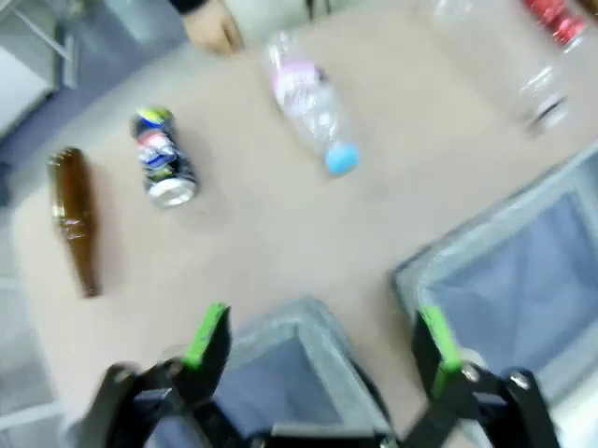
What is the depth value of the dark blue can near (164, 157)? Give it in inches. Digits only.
13.5
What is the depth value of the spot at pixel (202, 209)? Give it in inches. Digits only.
14.5
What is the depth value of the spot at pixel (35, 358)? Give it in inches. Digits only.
46.6
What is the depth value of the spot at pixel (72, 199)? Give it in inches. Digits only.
13.9
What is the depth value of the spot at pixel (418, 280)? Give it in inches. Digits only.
9.1
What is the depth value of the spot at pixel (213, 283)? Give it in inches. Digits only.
14.0
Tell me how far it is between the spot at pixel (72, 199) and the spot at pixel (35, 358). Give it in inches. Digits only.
56.8
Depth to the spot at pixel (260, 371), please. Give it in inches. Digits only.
12.8
